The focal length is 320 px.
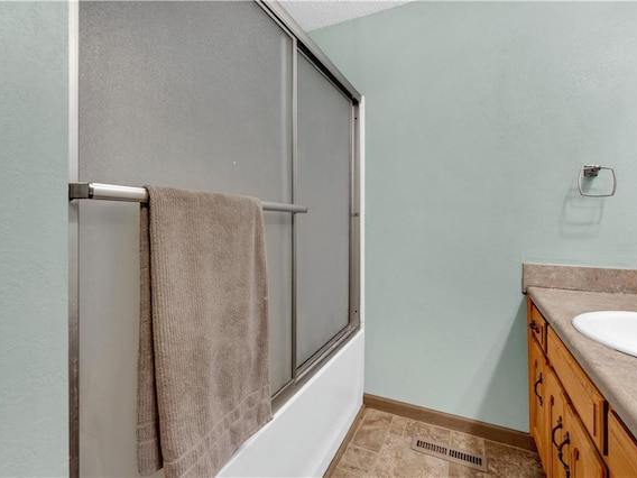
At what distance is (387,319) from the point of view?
1.83m

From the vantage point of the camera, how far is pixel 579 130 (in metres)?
1.41

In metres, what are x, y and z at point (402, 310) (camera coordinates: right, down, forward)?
(0.48, 0.41, 1.79)

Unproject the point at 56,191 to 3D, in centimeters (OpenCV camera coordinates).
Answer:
(-35, -6, 43)

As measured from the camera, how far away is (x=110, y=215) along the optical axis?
0.63 meters

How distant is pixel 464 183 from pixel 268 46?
1150 millimetres

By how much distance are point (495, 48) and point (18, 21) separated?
1856mm

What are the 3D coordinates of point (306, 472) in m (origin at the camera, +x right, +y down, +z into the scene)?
(-0.04, 0.91, 1.24)

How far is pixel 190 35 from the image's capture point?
2.61ft

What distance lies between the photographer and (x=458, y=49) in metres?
1.65

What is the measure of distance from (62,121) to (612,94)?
1950 millimetres

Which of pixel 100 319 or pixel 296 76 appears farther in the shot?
pixel 296 76

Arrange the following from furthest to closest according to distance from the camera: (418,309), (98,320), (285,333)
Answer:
(418,309)
(285,333)
(98,320)

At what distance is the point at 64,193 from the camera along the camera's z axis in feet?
1.45

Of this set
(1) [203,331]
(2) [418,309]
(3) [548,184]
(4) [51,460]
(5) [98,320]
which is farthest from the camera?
(2) [418,309]

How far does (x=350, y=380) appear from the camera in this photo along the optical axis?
1683mm

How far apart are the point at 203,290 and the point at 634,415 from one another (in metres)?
0.82

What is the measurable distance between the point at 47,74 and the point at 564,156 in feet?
5.98

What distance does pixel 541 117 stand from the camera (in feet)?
4.85

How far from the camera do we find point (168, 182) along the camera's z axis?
0.74 metres

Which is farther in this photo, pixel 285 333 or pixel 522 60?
pixel 522 60

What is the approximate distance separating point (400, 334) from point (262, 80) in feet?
4.78

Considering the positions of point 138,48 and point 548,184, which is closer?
point 138,48
